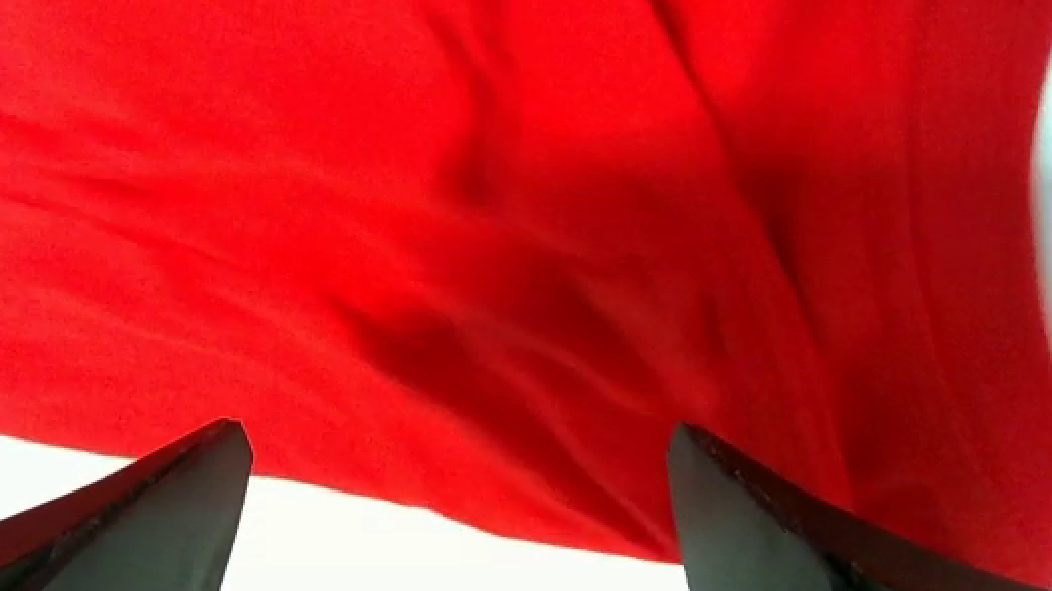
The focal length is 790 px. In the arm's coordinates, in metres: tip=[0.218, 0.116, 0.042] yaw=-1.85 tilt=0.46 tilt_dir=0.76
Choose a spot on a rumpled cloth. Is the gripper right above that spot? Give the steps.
Rumpled cloth: pixel (451, 159)
Spot straight below the gripper: (528, 332)
Gap right in the picture ≈ -0.018 m
Gap up in the picture ≈ 0.037 m
Picture right, in the arm's axes = (cos(yaw), sin(yaw)) = (cos(-1.85), sin(-1.85)) = (-0.276, -0.961)
Picture up, in the arm's axes = (-sin(yaw), cos(yaw)) = (0.961, -0.276)
Move = gap right × picture right + gap up × picture up = -0.018 × (-0.276, -0.961) + 0.037 × (0.961, -0.276) = (0.041, 0.007) m
Goal = tip + move = (0.218, 0.116) + (0.041, 0.007) = (0.259, 0.123) m
Distance to move = √(0.041² + 0.007²) = 0.042 m
Lined up (within 0.02 m)? 0.042 ≥ 0.02, so no
